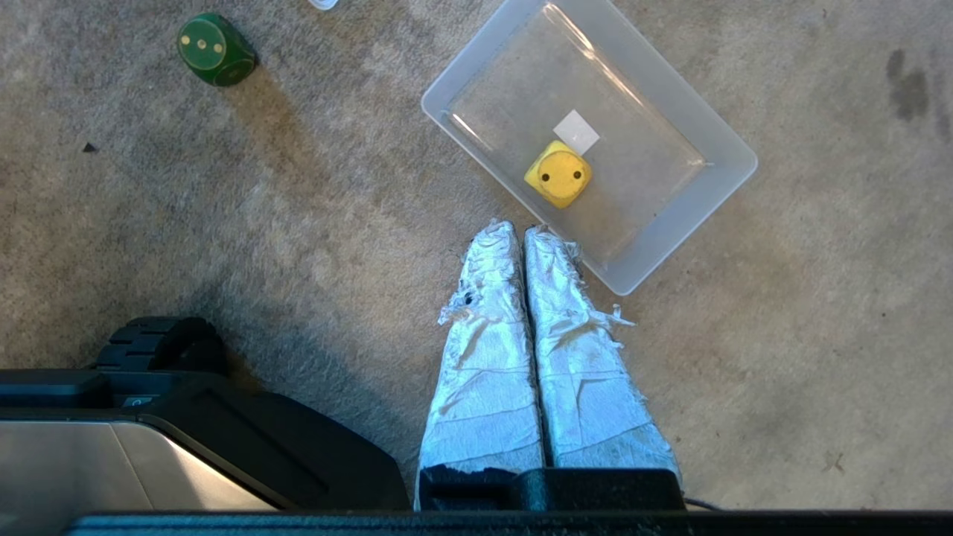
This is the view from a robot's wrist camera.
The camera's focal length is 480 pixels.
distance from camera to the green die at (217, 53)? About 44.0 centimetres
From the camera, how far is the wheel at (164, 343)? About 44.7 centimetres
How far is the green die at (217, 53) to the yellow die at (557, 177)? About 33.8 centimetres
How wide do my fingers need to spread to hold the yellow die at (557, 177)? About 5.3 centimetres
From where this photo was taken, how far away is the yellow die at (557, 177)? About 45.4 centimetres
